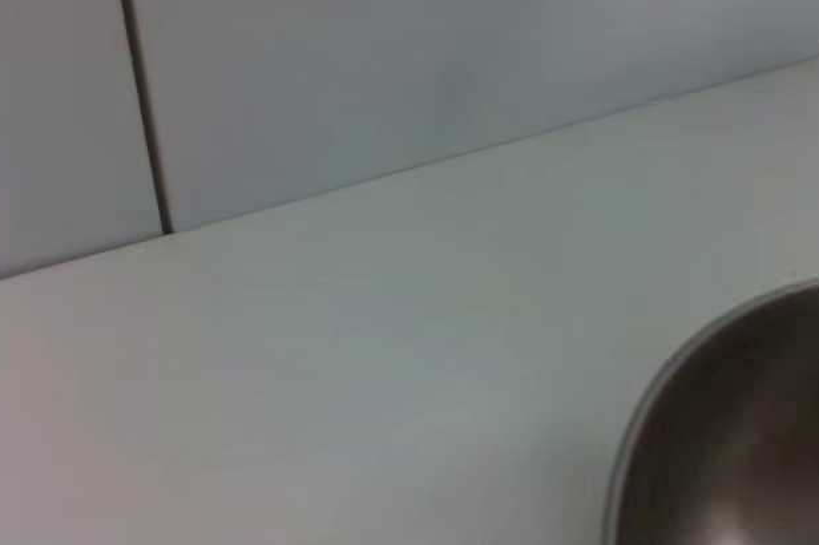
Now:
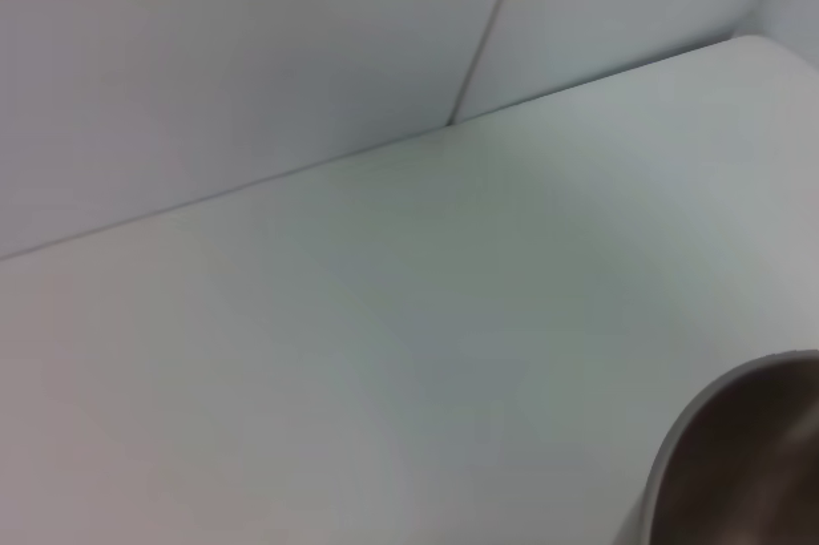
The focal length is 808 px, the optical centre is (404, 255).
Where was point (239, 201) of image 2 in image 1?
[640, 116]
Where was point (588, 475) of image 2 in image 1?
out of view
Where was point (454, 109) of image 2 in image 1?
out of view
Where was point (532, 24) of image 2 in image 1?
out of view
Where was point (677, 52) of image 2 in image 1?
out of view
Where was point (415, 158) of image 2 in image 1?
[794, 83]
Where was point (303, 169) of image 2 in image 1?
[691, 92]
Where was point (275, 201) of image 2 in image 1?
[671, 117]
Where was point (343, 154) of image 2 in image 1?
[726, 80]
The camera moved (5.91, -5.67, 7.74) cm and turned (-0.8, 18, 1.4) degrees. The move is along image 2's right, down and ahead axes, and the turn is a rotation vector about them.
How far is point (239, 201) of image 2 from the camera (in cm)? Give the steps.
Match in image 1: (640, 116)
Lens distortion: small
Corrected for the turn = (640, 116) rotated by (0.8, -18, -1.4) degrees = (377, 107)
Parallax in x = 377 − 239 = 138 px
Pixels from centre = 377 − 404 = -27 px
Depth = (focal length × move right − pixels from centre × move ahead) ÷ parallax = (808 × 5.91 − (-27) × 7.74) ÷ 138 = (4775.28 − (-208.98)) ÷ 138 = 4984.26 ÷ 138 = 36.1 cm
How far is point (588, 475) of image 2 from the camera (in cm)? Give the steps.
Match in image 1: out of view, so can't triangulate
Depth by eye ≈ 32.1 cm
